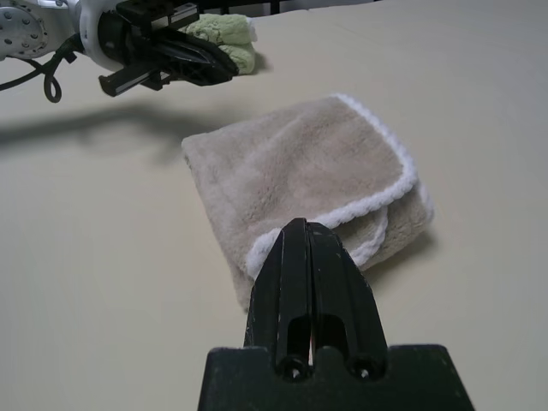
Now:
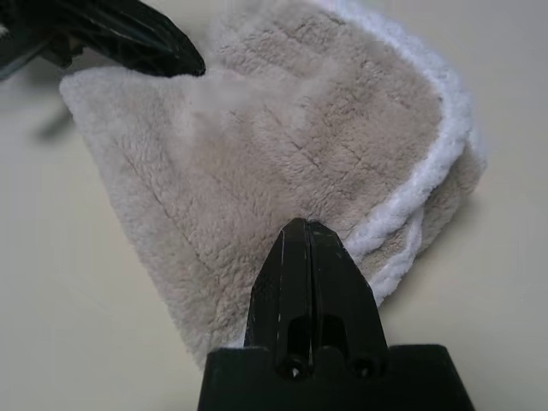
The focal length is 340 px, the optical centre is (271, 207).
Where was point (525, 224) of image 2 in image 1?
[468, 261]
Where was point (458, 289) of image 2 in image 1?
[405, 290]
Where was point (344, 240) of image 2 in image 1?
hidden
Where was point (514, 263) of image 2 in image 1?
[451, 283]
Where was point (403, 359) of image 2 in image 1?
on the gripper
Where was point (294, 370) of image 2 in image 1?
on the gripper
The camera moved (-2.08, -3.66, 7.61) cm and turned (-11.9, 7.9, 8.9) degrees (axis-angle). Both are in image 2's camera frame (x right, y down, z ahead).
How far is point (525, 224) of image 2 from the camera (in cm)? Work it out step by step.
In image 1: (468, 261)
Lens distortion: small
Without the rotation = (468, 261) rotated by (11.9, -7.9, -8.9) degrees = (410, 163)
Disparity in x = 410 - 525 = -115 px
Pixels from centre = 410 - 271 = 139 px
Depth = (focal length · move right - pixels from centre · move ahead) / disparity = (340 · (-2.08) - 139 · 7.61) / (-115) = (-707.2 - 1057.79) / (-115) = -1764.99 / (-115) = 15.3 cm
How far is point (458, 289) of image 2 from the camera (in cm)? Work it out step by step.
In image 1: (405, 290)
Lens distortion: small
Without the rotation = (405, 290) rotated by (11.9, -7.9, -8.9) degrees = (356, 199)
Disparity in x = 356 - 458 = -102 px
Pixels from centre = 356 - 271 = 85 px
Depth = (focal length · move right - pixels from centre · move ahead) / disparity = (340 · (-2.08) - 85 · 7.61) / (-102) = (-707.2 - 646.85) / (-102) = -1354.05 / (-102) = 13.3 cm
